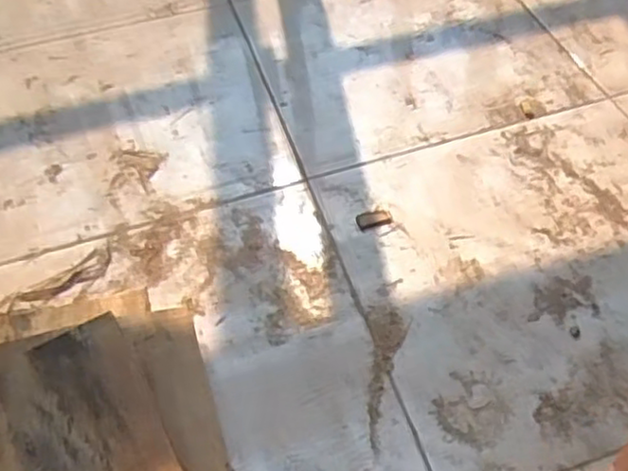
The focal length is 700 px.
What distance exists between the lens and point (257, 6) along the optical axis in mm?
1056

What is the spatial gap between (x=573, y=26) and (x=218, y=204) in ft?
1.843

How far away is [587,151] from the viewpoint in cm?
80.0

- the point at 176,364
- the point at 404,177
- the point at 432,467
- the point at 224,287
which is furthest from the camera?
the point at 404,177

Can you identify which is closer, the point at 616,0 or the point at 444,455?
the point at 444,455

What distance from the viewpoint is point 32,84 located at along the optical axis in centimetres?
97.2

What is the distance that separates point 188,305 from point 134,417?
17.1 centimetres

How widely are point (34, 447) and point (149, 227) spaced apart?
29.4 cm

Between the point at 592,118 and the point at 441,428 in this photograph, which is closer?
the point at 441,428

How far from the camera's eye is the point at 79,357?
587 millimetres

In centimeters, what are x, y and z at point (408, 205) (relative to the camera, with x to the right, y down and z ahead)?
(10.4, -3.3, 76.5)

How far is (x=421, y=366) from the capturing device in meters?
0.644

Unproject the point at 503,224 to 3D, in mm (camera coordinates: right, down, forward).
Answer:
(203, -12, 741)

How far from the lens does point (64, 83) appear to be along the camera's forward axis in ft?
3.166

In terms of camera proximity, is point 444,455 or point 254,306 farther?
point 254,306

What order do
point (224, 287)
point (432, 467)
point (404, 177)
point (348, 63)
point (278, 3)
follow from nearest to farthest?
point (432, 467), point (224, 287), point (404, 177), point (348, 63), point (278, 3)

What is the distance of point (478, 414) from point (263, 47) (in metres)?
0.598

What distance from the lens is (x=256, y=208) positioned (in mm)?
785

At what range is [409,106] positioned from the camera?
2.879 ft

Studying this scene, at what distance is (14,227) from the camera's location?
0.800m

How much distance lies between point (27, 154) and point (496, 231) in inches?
22.17

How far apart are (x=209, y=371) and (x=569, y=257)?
374 millimetres

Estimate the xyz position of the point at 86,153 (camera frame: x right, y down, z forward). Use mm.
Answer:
(-271, -99, 870)
